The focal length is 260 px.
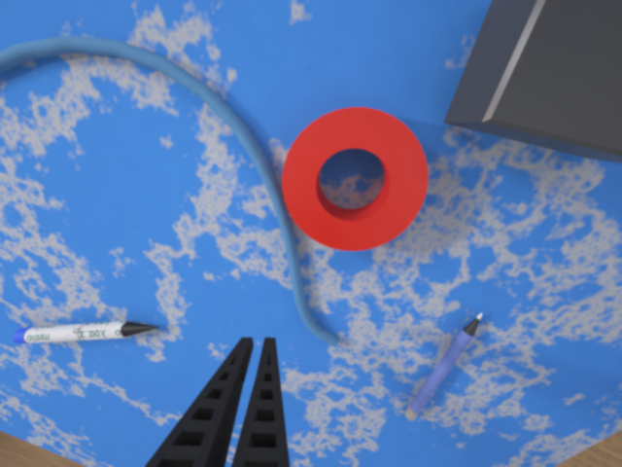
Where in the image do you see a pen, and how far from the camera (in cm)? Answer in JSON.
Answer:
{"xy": [442, 368], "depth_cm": 16.3}

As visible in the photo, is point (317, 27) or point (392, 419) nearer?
point (317, 27)

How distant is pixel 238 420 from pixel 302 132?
0.768 ft

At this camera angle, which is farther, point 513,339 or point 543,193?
point 513,339

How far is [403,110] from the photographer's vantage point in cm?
11.7

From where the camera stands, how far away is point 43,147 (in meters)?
0.145

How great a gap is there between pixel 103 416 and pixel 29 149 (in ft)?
0.783

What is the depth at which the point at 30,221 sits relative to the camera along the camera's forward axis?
6.52 inches

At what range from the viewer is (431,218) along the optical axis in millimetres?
134

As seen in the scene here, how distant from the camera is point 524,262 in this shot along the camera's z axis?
5.39 inches

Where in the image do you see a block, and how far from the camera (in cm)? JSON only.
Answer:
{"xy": [546, 77], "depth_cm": 7.5}

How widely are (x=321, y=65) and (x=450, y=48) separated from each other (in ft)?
0.174

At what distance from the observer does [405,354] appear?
170mm

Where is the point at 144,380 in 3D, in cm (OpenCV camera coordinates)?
(-13.6, 12.0, 21.3)

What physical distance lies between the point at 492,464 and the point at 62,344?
0.349 metres

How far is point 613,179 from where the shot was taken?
117 mm

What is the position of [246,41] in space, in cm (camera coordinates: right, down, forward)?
(-2.8, -8.4, 11.4)

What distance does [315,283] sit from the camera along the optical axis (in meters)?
0.158

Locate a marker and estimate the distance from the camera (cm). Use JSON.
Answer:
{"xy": [80, 332], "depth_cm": 18.5}
